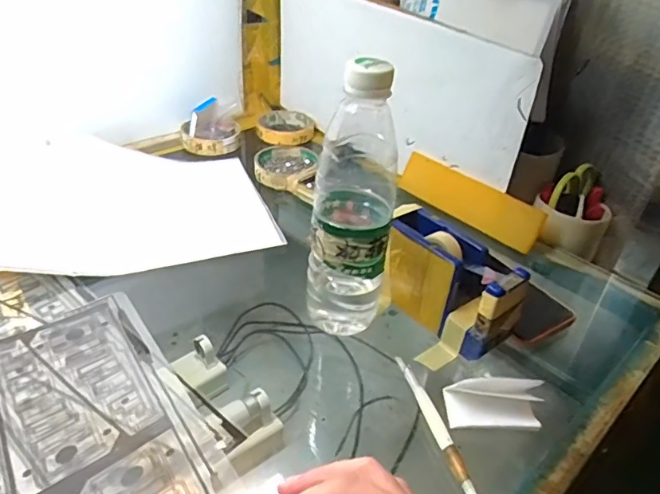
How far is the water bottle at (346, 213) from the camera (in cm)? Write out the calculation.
Endpoints: (368, 56), (341, 336)
Actual size ≈ 21.9 cm
Size in the image = √((368 − 341)² + (336 − 56)²) = 281 px
Focal length ≈ 530 px
Depth = focal length × actual size / size in the image = 530 × 21.9 / 281 = 41.3 cm
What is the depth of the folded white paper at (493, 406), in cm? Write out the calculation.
Endpoints: (443, 399), (543, 400)
Actual size ≈ 7.4 cm
Size in the image = √((543 − 443)² + (400 − 399)²) = 100 px
Depth = focal length × actual size / size in the image = 530 × 7.4 / 100 = 39.2 cm
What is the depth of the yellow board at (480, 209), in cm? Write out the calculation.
Endpoints: (404, 170), (538, 235)
Actual size ≈ 17.6 cm
Size in the image = √((538 − 404)² + (235 − 170)²) = 149 px
Depth = focal length × actual size / size in the image = 530 × 17.6 / 149 = 62.6 cm
